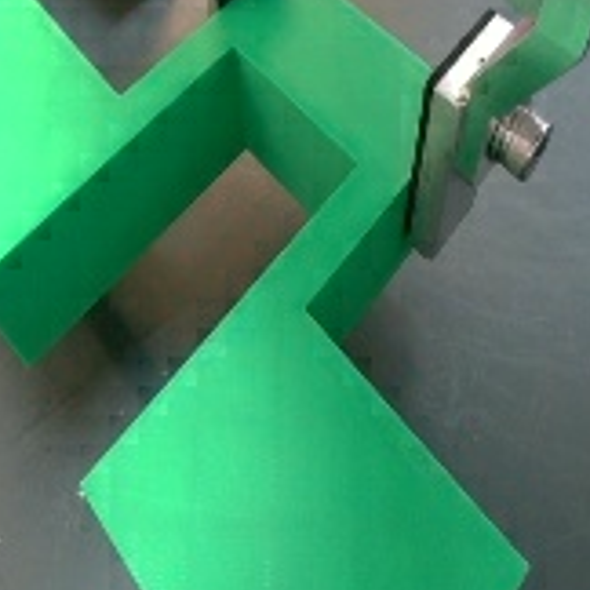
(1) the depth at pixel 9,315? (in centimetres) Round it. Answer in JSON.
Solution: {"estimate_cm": 14}
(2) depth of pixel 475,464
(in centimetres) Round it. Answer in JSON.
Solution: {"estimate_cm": 16}
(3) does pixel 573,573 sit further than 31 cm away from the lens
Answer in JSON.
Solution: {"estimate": false}
